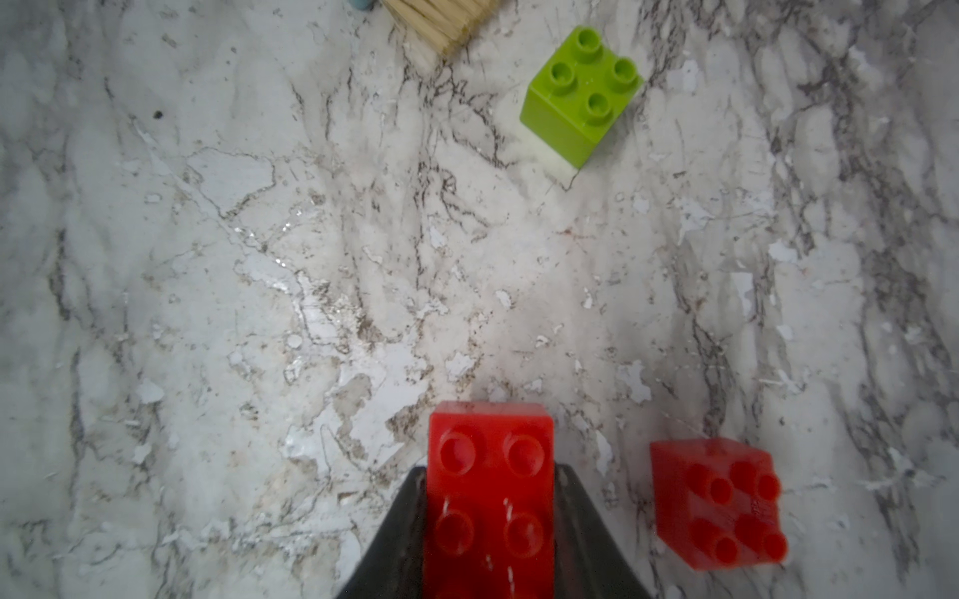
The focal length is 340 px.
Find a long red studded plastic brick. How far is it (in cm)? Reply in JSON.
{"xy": [487, 539], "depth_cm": 8.2}
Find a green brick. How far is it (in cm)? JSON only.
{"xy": [581, 92], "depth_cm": 12.1}
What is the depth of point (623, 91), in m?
0.122
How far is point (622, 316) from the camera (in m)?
0.132
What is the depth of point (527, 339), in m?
0.128
